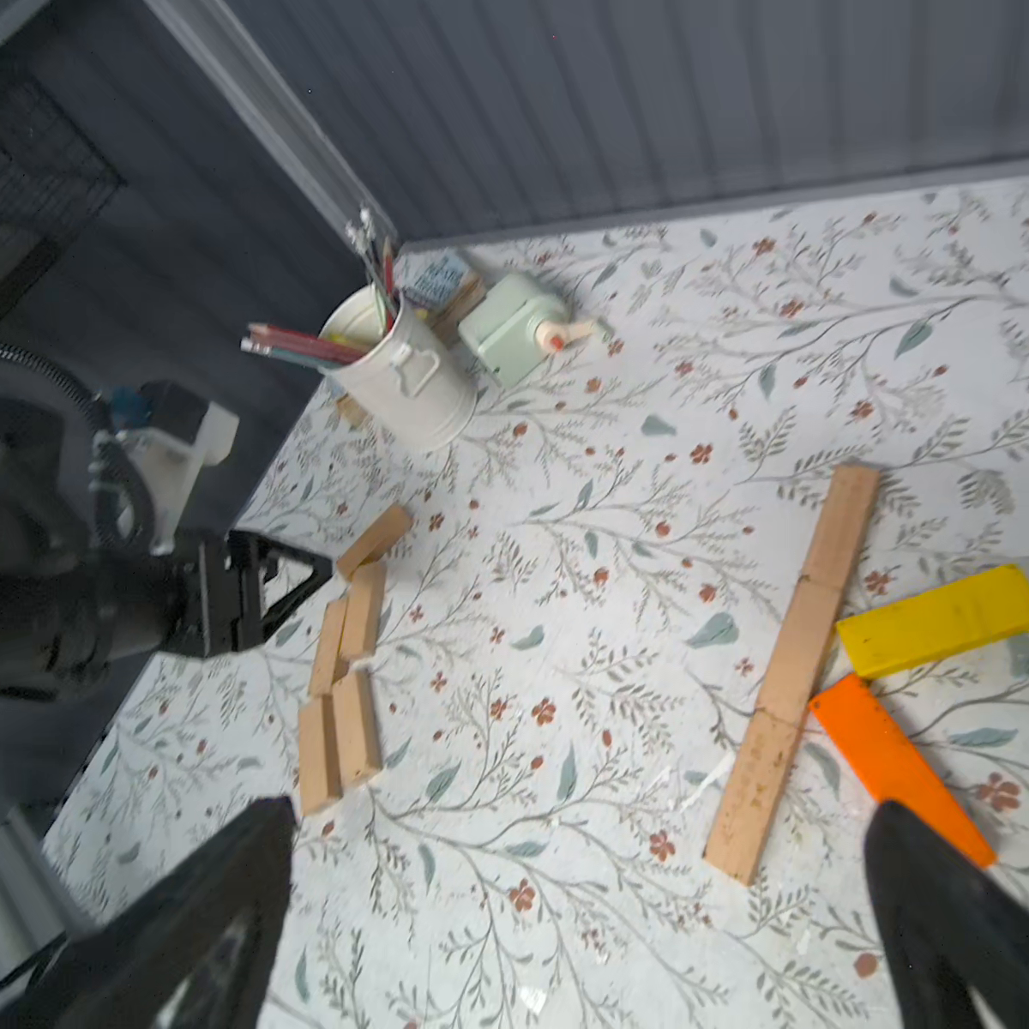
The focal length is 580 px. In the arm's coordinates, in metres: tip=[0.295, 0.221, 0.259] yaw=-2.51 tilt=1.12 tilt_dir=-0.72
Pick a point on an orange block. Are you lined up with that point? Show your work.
Orange block: pixel (899, 767)
Going straight down, the gripper lands at: (795, 907)
Offset right in the image ≈ 0.061 m
Offset up in the image ≈ 0.051 m
Image right, in the arm's axes = (cos(yaw), sin(yaw)) = (cos(-2.51), sin(-2.51)) = (-0.807, -0.590)
Image up, in the arm's axes = (-sin(yaw), cos(yaw)) = (0.590, -0.807)
Move = offset right · image right + offset up · image up = 0.061 · (-0.807, -0.590) + 0.051 · (0.590, -0.807) = (-0.019, -0.077) m
Goal = tip + move = (0.295, 0.221) + (-0.019, -0.077) = (0.276, 0.144) m
Length of the move = √((-0.019)² + (-0.077)²) = 0.079 m
Lined up (within 0.02 m)? 0.079 ≥ 0.02, so no
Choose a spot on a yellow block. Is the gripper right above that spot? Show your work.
Yellow block: pixel (941, 620)
Going straight down, the gripper lands at: (795, 907)
Offset right in the image ≈ 0.098 m
Offset up in the image ≈ 0.114 m
Image right, in the arm's axes = (cos(yaw), sin(yaw)) = (cos(-2.51), sin(-2.51)) = (-0.807, -0.590)
Image up, in the arm's axes = (-sin(yaw), cos(yaw)) = (0.590, -0.807)
Move = offset right · image right + offset up · image up = 0.098 · (-0.807, -0.590) + 0.114 · (0.590, -0.807) = (-0.012, -0.150) m
Goal = tip + move = (0.295, 0.221) + (-0.012, -0.150) = (0.283, 0.071) m
Length of the move = √((-0.012)² + (-0.150)²) = 0.150 m
Lined up (within 0.02 m)? 0.150 ≥ 0.02, so no
